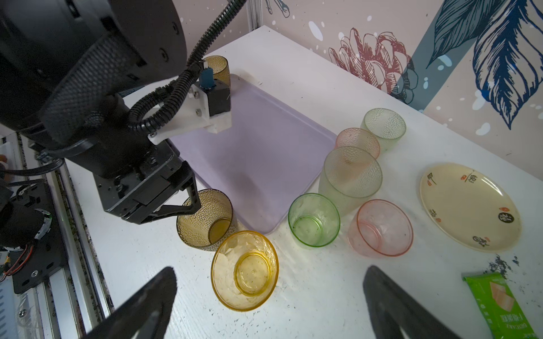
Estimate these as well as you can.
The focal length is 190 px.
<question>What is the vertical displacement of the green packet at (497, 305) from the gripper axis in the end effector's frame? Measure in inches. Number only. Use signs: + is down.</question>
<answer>7.5</answer>
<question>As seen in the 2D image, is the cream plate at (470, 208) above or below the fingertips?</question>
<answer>Above</answer>
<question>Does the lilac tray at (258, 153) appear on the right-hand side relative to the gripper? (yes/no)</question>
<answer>No</answer>
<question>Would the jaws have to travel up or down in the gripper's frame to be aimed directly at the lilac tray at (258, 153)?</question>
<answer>down</answer>
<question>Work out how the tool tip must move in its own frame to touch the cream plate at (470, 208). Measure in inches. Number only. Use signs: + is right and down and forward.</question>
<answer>(14.3, 5.2, 8.2)</answer>
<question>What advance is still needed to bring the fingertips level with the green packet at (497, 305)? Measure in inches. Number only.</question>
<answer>3.5</answer>
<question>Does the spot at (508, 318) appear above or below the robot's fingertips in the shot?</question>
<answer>Below</answer>
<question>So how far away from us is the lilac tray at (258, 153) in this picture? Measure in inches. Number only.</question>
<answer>16.6</answer>
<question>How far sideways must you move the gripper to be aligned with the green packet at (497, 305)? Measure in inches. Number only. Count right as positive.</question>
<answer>12.3</answer>
